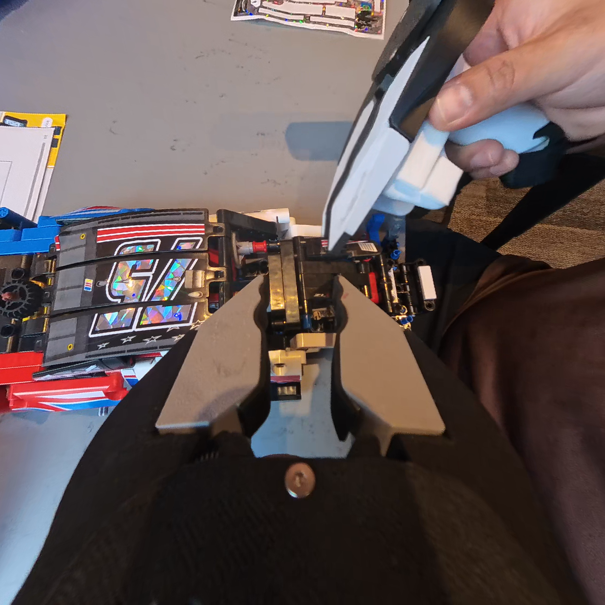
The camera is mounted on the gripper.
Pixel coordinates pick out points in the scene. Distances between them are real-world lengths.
point-to-point distance the point at 61,443–the point at 529,253:
1.34 m
farther item, the point at 78,136 vs the point at 358,538:
the point at 78,136
Distance (the point at 78,136, the point at 354,342):
0.30 m
the point at 152,271 depth (from camera):
0.13 m
